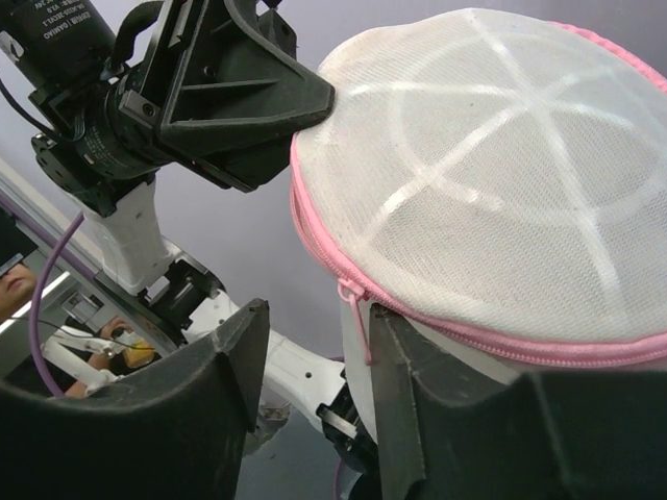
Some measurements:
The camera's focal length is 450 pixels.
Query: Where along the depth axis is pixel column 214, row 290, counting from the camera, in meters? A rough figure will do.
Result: 0.53 m.
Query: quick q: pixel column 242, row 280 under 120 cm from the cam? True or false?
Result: True.
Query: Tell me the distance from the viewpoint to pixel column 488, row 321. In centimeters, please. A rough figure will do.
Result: 12 cm.
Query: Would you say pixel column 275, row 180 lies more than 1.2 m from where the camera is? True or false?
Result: False.
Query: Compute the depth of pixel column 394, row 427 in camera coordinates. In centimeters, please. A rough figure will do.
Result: 8 cm.
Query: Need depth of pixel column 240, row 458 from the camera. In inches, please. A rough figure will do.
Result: 4 in.
